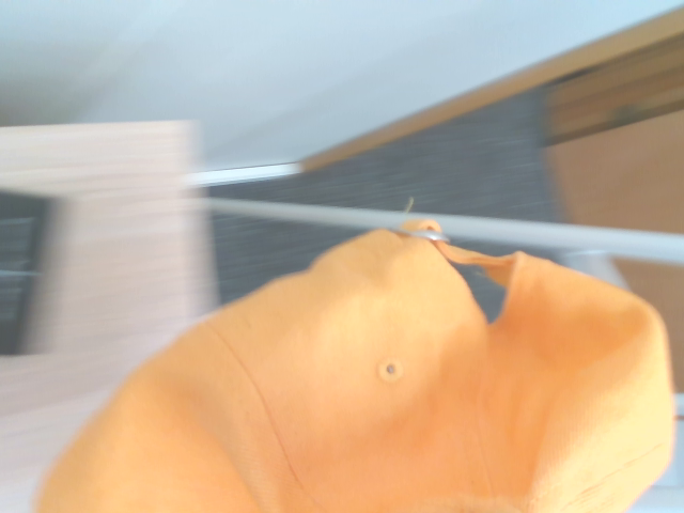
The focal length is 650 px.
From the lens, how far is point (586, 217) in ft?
5.248

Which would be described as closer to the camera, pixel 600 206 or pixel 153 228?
pixel 153 228

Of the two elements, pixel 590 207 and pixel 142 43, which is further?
pixel 590 207

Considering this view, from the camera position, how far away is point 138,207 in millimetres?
471

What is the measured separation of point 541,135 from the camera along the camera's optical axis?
1.648 meters

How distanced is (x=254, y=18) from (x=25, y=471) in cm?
37.3

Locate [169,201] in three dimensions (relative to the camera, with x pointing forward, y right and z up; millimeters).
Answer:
(486, -130, 37)

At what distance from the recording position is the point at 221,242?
1362 mm

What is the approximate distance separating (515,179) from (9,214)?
4.376 ft

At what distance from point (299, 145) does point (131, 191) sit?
55.4 cm

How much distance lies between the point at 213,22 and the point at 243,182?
28.34 inches

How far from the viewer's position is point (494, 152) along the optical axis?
1.543m

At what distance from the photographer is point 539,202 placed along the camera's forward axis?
1628 millimetres

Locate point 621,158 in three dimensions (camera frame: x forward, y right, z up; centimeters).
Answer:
(151.7, 64.5, 21.3)

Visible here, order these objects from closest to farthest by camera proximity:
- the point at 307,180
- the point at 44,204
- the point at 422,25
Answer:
the point at 44,204 → the point at 422,25 → the point at 307,180

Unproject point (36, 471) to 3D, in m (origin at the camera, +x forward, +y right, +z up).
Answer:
(0.423, -0.198, -0.143)

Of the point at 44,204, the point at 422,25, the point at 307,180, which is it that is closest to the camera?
the point at 44,204

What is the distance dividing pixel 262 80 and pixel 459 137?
876 millimetres

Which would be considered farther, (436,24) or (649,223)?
(649,223)

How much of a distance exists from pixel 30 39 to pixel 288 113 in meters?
0.354

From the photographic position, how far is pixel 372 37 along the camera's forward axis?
60.7 cm

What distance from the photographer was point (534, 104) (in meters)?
1.635

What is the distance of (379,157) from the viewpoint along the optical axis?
1.386 metres
